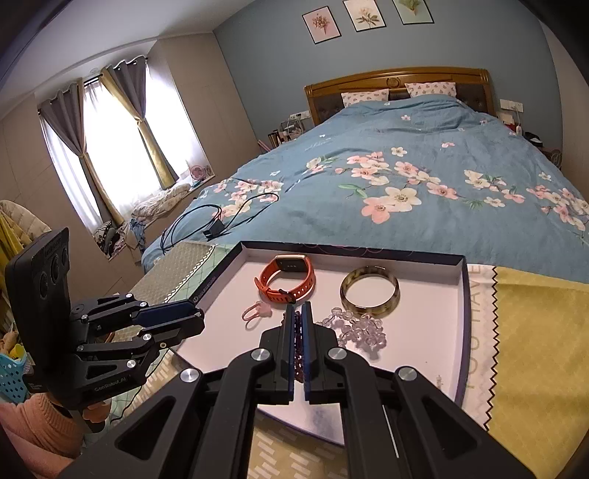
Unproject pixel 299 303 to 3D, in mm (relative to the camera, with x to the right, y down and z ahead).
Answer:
(5, 53, 245)

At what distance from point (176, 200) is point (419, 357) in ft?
7.622

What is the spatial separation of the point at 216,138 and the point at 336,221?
2.374 m

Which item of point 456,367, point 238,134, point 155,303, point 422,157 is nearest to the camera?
point 456,367

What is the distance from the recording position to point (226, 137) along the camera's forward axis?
232.5 centimetres

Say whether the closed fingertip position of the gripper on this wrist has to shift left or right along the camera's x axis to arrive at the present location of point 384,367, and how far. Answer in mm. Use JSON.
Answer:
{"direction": "right", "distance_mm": 72}

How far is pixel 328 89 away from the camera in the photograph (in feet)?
5.701

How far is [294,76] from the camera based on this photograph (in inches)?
72.86

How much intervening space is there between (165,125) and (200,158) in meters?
0.625

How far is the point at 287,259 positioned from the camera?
0.274 meters

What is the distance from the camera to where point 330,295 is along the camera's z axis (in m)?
0.240

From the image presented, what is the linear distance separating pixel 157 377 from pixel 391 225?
0.451 metres

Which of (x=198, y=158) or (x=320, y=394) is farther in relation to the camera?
(x=198, y=158)

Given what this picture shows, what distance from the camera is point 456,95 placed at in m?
1.078

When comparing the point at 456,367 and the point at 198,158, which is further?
the point at 198,158

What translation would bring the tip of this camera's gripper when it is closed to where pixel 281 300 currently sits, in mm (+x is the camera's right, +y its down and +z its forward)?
(-17, 13, 117)

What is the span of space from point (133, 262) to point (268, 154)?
153.2 centimetres

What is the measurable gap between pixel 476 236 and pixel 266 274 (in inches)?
14.42

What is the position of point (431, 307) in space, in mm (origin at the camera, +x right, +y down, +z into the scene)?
(130, 50, 186)

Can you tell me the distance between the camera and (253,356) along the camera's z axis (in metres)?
0.077

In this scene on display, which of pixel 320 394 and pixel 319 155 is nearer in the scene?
pixel 320 394

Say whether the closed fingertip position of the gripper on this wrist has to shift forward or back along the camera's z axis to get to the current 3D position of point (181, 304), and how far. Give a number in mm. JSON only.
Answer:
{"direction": "forward", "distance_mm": 49}

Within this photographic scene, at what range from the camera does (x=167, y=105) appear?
6.077ft

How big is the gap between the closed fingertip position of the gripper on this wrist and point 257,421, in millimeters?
114

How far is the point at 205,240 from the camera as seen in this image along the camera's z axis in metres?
0.712

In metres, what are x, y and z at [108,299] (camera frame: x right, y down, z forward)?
(-0.185, 0.044, 0.162)

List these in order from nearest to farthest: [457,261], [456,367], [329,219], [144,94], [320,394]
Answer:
[320,394] → [456,367] → [457,261] → [329,219] → [144,94]
